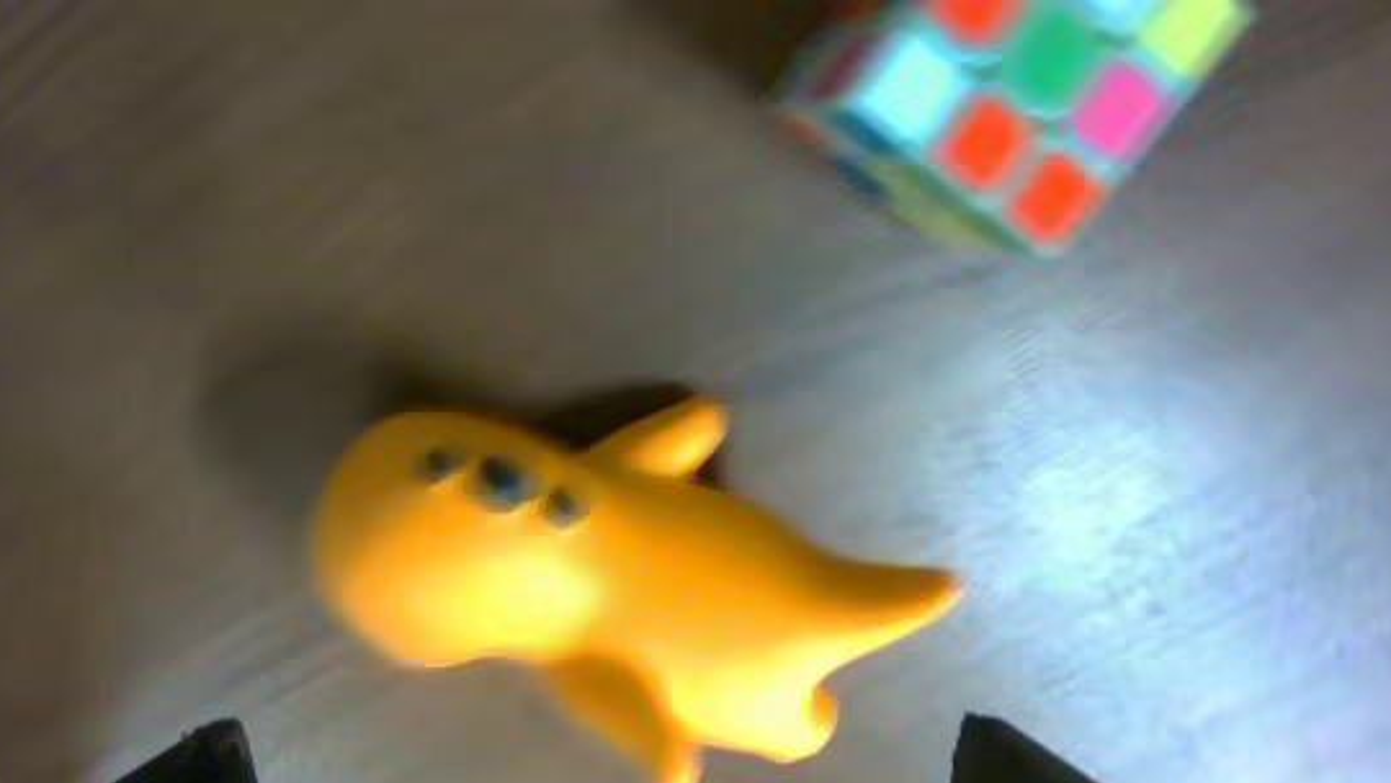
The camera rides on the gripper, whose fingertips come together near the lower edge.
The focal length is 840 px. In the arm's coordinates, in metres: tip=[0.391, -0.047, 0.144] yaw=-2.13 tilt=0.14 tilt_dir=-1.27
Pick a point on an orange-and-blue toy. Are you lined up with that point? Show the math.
Orange-and-blue toy: pixel (513, 549)
Going straight down, the gripper lands at: (547, 487)
Error right in the picture ~ -0.007 m
Error up in the picture ~ -0.011 m
Picture right, in the arm's axes = (cos(yaw), sin(yaw)) = (cos(-2.13), sin(-2.13)) = (-0.531, -0.848)
Picture up, in the arm's axes = (-sin(yaw), cos(yaw)) = (0.848, -0.531)
Move = error right * picture right + error up * picture up = -0.007 * (-0.531, -0.848) + (-0.011) * (0.848, -0.531) = (-0.006, 0.012) m
New position = tip + move = (0.391, -0.047) + (-0.006, 0.012) = (0.385, -0.035) m
Distance to move = sqrt((-0.006)**2 + 0.012**2) = 0.013 m
Lined up (within 0.02 m)? 0.013 < 0.02, so yes
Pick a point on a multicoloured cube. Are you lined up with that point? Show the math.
Multicoloured cube: pixel (982, 106)
Going straight down, the gripper lands at: (547, 487)
Error right in the picture ~ 0.086 m
Error up in the picture ~ 0.077 m
Picture right, in the arm's axes = (cos(yaw), sin(yaw)) = (cos(-2.13), sin(-2.13)) = (-0.531, -0.848)
Picture up, in the arm's axes = (-sin(yaw), cos(yaw)) = (0.848, -0.531)
Move = error right * picture right + error up * picture up = 0.086 * (-0.531, -0.848) + 0.077 * (0.848, -0.531) = (0.020, -0.114) m
New position = tip + move = (0.391, -0.047) + (0.020, -0.114) = (0.411, -0.161) m
Distance to move = sqrt(0.020**2 + (-0.114)**2) = 0.116 m
Lined up (within 0.02 m)? 0.116 >= 0.02, so no
